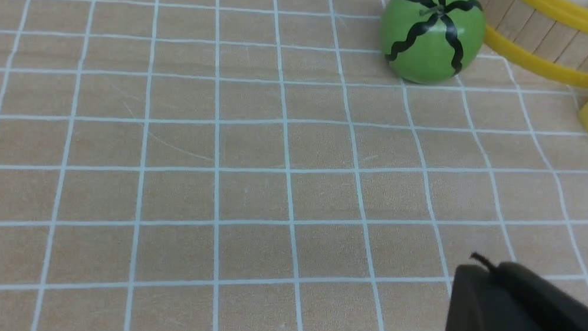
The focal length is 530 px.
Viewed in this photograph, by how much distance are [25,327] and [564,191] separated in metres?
0.358

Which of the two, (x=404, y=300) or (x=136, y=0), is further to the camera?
(x=136, y=0)

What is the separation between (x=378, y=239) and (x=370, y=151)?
2.65 inches

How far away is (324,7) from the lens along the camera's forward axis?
1.509ft

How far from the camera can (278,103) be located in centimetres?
39.3

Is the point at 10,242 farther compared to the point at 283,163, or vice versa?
the point at 283,163

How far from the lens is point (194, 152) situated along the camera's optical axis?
0.361 meters

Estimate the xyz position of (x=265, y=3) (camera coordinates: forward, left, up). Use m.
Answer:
(0.452, 0.024, 0.137)

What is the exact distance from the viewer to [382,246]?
0.342m

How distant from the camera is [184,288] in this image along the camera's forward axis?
1.016ft

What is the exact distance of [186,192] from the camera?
34.4cm

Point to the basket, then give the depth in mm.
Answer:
(549, 40), 424 mm

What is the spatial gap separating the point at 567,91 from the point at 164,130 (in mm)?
322

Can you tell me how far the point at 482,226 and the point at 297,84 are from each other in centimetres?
16.7

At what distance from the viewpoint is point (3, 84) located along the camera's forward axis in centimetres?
37.0

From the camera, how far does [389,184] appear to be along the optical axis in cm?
36.8

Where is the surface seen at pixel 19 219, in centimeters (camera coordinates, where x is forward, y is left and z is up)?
(31.8, 16.5, -3.2)

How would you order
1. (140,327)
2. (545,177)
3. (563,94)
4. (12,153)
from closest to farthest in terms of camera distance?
1. (140,327)
2. (12,153)
3. (545,177)
4. (563,94)
